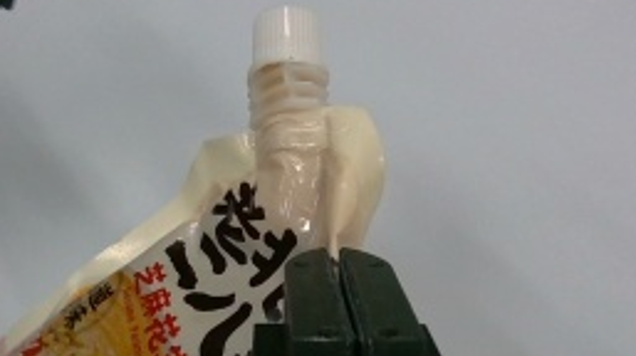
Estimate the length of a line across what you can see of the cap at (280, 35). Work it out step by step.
Physical span ≈ 1.6 cm
Edges: (253, 38), (318, 33)
Span in the image = √((318 - 253)² + (38 - 33)²) = 65 px
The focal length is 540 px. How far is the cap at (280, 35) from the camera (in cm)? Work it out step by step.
Depth = focal length · physical span / span in the image = 540 · 1.6 / 65 = 13.3 cm
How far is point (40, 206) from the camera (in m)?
0.216
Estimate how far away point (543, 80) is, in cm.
25.5
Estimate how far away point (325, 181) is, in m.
0.125
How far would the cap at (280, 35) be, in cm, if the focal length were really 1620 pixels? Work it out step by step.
Depth = focal length · physical span / span in the image = 1620 · 1.6 / 65 = 39.9 cm
